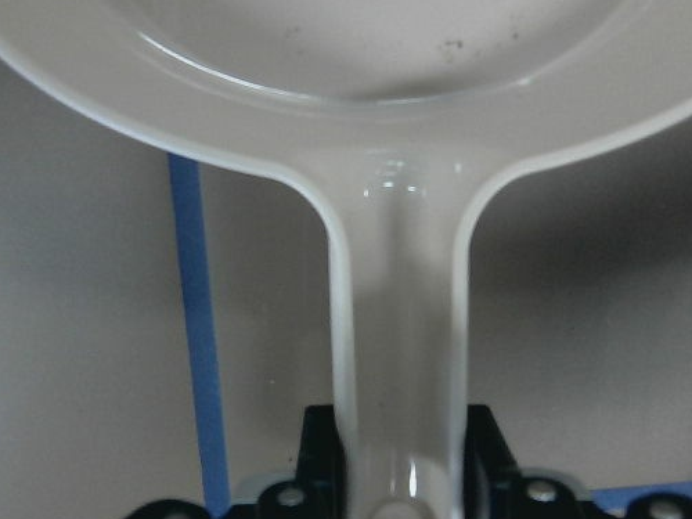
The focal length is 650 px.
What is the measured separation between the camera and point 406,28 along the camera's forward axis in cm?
18.7

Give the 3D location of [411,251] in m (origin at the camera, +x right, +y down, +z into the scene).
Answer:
(0.016, -0.002, 0.155)

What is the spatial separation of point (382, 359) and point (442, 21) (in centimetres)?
9.9

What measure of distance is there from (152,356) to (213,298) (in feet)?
0.10

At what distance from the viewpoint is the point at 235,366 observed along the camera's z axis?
9.27 inches

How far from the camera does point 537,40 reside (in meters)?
0.19

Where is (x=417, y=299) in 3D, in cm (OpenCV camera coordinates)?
(1.7, 1.0, 15.4)

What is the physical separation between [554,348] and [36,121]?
0.647 feet

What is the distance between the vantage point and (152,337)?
232mm

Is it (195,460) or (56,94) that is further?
(195,460)

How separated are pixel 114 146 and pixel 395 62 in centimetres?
9.7

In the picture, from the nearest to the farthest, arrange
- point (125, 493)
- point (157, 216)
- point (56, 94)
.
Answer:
point (56, 94)
point (157, 216)
point (125, 493)

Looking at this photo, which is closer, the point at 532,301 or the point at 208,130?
the point at 208,130

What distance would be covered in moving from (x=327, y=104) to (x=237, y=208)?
5.4 cm

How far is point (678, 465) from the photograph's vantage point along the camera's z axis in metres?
0.25

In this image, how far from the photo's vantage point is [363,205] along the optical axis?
0.16 metres

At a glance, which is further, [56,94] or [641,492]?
[641,492]

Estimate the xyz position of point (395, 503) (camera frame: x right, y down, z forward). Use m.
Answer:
(0.012, 0.059, 0.153)

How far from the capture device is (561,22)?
186mm

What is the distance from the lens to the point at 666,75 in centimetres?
16.1

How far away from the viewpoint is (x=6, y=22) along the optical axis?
0.14 m

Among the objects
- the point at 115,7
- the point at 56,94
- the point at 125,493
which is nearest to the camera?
the point at 56,94
